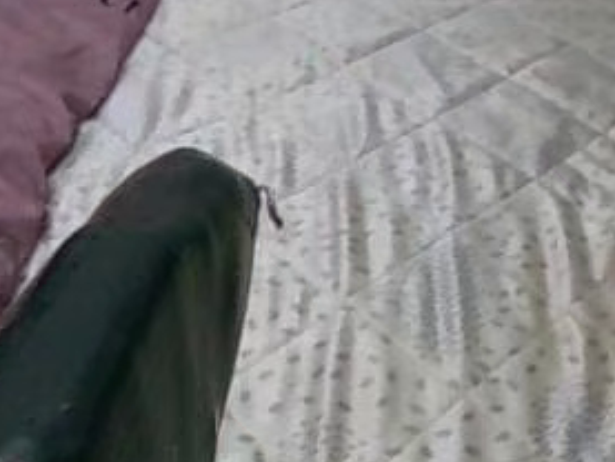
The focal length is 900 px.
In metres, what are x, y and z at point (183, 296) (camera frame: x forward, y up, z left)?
(0.079, -0.005, 0.010)

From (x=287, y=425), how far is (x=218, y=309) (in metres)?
0.408

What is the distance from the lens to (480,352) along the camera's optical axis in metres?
0.526

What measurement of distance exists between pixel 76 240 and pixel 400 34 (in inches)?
28.28

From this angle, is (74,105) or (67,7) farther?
(67,7)

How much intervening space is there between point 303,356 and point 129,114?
0.247m

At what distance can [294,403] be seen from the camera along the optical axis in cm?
49.8

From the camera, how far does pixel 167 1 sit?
78.2 centimetres

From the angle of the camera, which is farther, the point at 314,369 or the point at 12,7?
the point at 12,7

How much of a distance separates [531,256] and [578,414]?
0.121 metres

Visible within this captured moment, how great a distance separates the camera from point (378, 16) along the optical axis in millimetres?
790

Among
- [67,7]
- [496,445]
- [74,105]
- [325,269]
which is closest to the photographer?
[496,445]

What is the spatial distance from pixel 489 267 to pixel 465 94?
0.192 meters

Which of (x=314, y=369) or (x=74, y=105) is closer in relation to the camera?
(x=314, y=369)

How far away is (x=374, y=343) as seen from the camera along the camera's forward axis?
528 millimetres

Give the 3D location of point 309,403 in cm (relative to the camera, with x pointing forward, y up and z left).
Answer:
(49.8, -9.1, -0.3)

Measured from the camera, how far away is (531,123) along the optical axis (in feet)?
2.262

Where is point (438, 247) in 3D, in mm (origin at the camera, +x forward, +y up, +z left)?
(586, -11, -86)

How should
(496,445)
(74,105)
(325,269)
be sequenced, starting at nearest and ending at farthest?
(496,445), (325,269), (74,105)

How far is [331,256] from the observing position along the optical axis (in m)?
0.575

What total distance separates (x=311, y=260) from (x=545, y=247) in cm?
15.6

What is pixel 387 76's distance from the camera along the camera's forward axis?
0.725 m

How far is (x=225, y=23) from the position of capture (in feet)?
2.502
